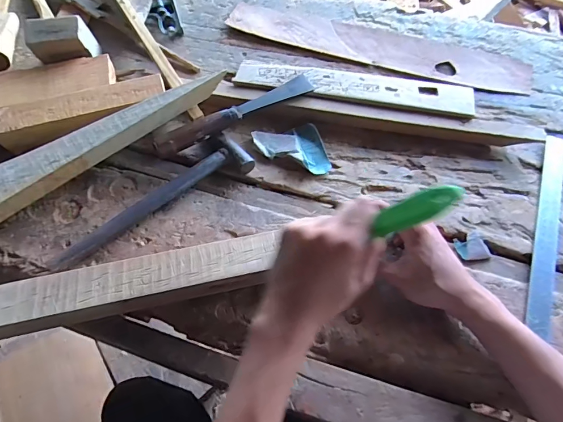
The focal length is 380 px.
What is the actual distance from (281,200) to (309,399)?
234 millimetres

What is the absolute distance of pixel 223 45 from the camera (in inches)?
25.02

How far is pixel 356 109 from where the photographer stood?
0.55m

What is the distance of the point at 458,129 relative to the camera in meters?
0.53

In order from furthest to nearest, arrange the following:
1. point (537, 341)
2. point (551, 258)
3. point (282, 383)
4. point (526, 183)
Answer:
point (526, 183), point (551, 258), point (537, 341), point (282, 383)

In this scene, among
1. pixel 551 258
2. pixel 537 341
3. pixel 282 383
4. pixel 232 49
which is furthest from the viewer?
pixel 232 49

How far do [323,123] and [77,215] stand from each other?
35.3 cm

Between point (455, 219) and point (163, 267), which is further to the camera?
point (455, 219)

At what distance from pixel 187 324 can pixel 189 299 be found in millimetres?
30

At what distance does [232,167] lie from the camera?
1.654 feet

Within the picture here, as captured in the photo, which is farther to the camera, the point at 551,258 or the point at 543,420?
the point at 551,258

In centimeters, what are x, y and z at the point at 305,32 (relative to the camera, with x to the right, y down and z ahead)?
(4.1, -30.7, 64.2)

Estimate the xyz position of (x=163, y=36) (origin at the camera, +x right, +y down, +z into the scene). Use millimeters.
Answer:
(-200, -298, 634)

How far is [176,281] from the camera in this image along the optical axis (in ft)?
1.33

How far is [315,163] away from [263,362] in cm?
28.7

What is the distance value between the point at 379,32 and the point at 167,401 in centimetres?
71.1

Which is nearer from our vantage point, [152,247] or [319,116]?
[152,247]

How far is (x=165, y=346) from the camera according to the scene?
44.4 centimetres

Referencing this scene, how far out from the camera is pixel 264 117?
0.56 meters

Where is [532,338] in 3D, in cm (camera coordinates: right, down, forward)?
(23.0, 11.7, 36.1)

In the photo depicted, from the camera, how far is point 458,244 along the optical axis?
1.560 ft

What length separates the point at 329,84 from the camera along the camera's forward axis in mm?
555

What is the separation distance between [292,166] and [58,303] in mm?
315
